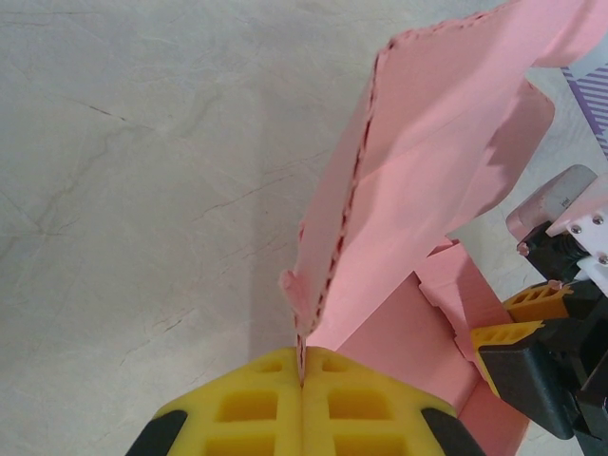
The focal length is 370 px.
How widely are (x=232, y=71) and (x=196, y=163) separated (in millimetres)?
73

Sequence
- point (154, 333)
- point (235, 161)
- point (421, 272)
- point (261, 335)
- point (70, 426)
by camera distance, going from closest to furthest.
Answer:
point (70, 426) < point (154, 333) < point (261, 335) < point (235, 161) < point (421, 272)

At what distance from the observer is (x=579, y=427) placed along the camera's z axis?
158mm

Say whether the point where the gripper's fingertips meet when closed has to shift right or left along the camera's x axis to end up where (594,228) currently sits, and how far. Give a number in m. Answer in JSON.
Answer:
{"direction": "right", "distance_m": 0.105}

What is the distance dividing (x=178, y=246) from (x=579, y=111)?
1.871 ft

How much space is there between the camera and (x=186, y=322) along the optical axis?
7.13 inches

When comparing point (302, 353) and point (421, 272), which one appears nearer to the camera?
point (302, 353)

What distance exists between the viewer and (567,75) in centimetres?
53.2

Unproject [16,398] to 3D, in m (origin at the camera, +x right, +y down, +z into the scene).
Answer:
(-0.109, 0.065, 0.143)

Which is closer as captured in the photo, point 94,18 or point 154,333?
point 154,333

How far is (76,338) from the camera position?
15.7 cm

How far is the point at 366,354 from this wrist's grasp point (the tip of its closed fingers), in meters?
0.142

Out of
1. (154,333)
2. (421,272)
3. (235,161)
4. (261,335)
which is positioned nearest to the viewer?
(154,333)

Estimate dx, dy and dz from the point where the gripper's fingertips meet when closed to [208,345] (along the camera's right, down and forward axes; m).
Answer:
(-0.045, 0.022, 0.090)

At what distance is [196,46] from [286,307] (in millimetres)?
169

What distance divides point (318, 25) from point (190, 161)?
0.552ft

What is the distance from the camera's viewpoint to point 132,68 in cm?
20.5

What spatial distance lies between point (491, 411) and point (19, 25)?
338mm

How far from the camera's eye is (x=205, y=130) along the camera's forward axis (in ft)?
0.710

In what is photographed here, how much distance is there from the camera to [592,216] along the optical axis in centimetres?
13.1

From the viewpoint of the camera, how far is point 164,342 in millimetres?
174

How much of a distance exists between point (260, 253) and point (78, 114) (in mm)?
116

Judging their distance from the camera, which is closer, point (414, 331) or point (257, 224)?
point (257, 224)

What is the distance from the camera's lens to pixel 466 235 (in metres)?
0.305

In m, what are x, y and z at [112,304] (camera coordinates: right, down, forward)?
(-0.084, 0.034, 0.168)

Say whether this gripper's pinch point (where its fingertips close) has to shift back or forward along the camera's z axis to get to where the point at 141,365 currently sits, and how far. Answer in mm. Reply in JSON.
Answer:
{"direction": "forward", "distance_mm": 73}

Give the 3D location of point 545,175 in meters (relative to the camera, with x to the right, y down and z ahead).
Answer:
(0.271, -0.059, 0.405)
